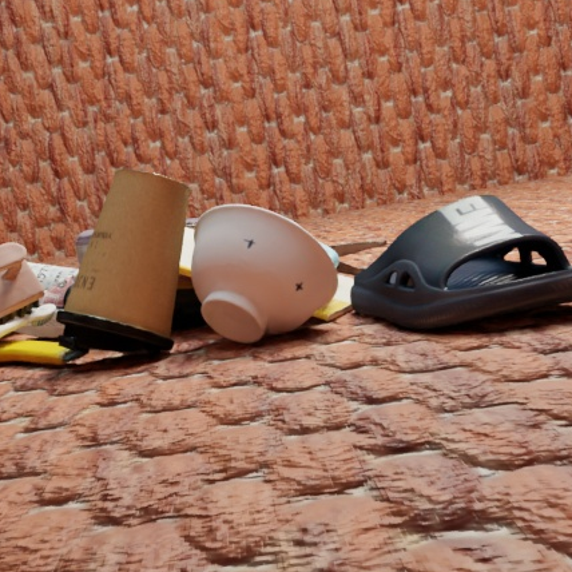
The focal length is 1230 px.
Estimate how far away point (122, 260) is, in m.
0.892
